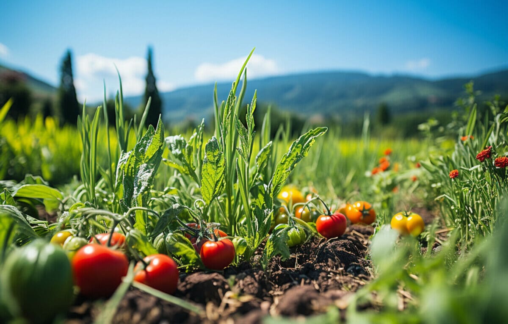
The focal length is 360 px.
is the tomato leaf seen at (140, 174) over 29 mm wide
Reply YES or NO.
YES
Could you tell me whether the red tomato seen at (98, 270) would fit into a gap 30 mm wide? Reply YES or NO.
NO
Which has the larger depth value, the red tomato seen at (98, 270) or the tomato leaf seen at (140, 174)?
the tomato leaf
